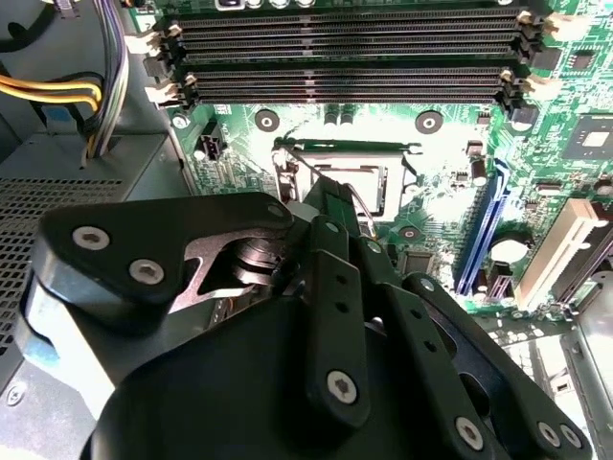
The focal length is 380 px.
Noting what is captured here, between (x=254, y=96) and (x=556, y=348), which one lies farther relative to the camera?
(x=556, y=348)

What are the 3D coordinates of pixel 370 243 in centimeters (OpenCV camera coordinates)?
(2.2, 0.6, 13.2)

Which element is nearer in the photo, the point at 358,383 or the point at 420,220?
the point at 358,383

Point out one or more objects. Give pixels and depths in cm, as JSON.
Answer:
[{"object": "motherboard", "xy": [436, 183], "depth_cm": 19.6}]

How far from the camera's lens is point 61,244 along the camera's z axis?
0.069 meters

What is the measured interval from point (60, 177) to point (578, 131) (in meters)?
0.243

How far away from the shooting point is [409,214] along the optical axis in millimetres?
215

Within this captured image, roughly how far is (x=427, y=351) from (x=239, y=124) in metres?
0.143

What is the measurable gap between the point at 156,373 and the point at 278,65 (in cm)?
13.4

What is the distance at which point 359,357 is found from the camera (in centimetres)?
7.2

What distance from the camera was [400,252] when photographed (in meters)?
0.241

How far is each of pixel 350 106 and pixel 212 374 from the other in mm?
138

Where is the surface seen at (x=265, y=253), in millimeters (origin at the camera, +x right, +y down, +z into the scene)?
(-12, 8, 115)

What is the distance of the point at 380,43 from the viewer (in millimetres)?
143

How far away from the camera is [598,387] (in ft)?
0.785

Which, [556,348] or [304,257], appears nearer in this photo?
[304,257]

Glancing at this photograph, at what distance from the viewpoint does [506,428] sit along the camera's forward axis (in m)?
0.085

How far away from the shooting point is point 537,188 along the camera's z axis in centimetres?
18.7
